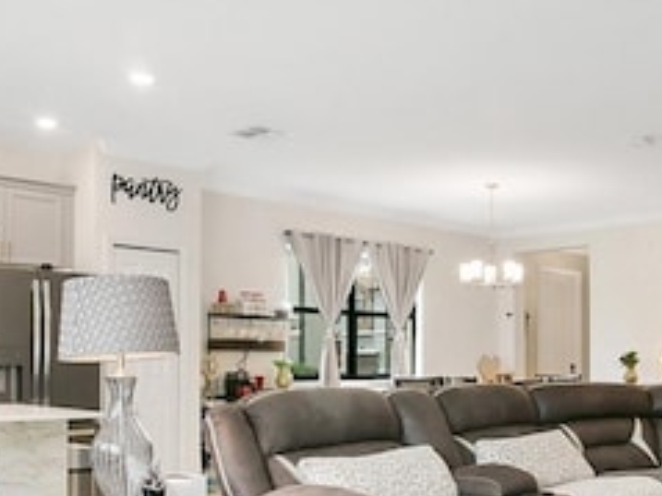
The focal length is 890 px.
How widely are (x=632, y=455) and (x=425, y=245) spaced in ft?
15.6

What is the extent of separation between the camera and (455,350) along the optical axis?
970cm

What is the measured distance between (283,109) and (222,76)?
0.67 m

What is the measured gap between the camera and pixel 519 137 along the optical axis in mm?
6080

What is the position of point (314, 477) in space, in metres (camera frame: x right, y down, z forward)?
(-0.06, 0.90, 3.44)

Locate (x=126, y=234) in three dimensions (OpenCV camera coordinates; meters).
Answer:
(-1.45, -0.08, 6.85)

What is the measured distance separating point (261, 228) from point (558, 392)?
12.6 feet

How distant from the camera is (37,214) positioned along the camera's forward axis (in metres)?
6.63

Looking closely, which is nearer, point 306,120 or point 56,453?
point 56,453

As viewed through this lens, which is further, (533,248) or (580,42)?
(533,248)

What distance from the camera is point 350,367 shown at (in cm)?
895

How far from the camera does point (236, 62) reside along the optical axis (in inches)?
190

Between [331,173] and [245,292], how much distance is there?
1.39 metres

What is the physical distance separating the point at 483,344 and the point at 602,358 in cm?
146

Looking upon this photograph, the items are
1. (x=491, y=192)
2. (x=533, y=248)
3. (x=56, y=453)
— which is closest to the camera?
(x=56, y=453)

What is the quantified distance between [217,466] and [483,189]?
4942mm

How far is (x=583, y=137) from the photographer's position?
19.8 ft

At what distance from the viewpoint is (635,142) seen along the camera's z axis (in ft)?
20.1

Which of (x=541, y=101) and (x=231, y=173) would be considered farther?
(x=231, y=173)

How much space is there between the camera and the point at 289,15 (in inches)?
164

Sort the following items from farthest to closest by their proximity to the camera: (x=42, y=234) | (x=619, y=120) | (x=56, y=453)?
1. (x=42, y=234)
2. (x=619, y=120)
3. (x=56, y=453)

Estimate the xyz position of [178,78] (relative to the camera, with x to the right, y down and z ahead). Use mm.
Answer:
(-788, -895, 5125)

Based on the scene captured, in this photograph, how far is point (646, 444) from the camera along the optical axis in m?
5.12
